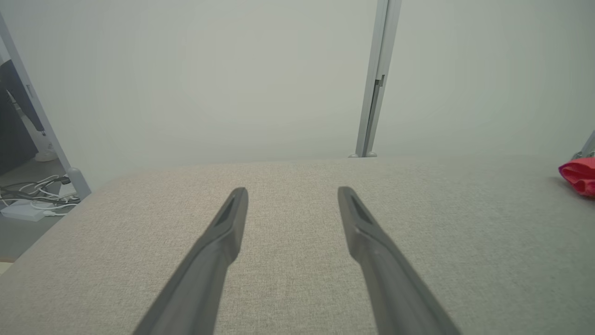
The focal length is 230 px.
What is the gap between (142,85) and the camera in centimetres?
63.5

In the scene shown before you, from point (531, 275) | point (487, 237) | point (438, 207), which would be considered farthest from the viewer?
point (438, 207)

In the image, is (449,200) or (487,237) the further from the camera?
(449,200)

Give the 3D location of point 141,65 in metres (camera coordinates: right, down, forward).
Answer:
(-0.435, -0.311, 0.610)

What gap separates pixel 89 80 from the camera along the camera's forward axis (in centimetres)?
60.6

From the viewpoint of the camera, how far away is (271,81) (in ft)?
2.220

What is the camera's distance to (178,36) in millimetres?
592

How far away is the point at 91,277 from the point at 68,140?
705mm

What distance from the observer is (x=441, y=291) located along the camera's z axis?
226mm

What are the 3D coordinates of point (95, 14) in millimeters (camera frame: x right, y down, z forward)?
(-514, -413, 537)

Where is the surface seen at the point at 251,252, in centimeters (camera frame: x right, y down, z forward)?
(-5.5, 8.8, 26.4)

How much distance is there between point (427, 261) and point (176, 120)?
0.738 metres

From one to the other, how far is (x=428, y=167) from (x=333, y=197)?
24.3cm

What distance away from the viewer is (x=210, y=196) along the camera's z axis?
0.362 meters

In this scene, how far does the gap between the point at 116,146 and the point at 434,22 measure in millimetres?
1049

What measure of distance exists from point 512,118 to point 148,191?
46.53 inches

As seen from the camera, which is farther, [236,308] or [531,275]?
[531,275]

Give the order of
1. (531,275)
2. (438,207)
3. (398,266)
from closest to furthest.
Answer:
1. (398,266)
2. (531,275)
3. (438,207)

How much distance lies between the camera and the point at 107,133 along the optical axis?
685mm

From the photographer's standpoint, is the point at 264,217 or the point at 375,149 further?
the point at 375,149

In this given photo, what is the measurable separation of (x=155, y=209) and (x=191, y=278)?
33.6 centimetres

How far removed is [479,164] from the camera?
49.3 centimetres

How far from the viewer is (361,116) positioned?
0.766 metres
